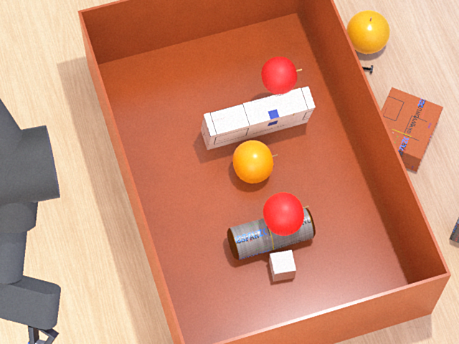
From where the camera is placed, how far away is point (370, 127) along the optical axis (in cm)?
186.4

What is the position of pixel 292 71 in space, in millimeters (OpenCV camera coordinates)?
(102, -162, 1871)

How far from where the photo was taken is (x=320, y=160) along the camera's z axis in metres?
1.946

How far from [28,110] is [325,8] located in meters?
0.531

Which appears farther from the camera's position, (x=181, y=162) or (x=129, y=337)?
(x=181, y=162)

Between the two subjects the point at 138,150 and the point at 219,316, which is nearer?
the point at 219,316

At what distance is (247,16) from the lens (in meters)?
2.036

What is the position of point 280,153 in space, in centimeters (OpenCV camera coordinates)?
(8.6, -3.2, 195.1)

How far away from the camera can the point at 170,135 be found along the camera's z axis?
77.25 inches

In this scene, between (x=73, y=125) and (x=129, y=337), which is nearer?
(x=129, y=337)

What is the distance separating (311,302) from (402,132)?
32.4 cm

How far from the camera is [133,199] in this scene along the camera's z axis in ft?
5.942

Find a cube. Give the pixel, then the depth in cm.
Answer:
[282,265], 182.4 cm

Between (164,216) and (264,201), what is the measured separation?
165mm

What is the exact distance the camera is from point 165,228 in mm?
1887

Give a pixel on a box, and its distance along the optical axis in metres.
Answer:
(257, 117), 1.878 metres

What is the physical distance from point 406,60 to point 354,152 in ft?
0.682

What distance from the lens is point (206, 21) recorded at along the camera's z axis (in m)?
2.008

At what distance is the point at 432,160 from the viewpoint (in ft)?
6.402
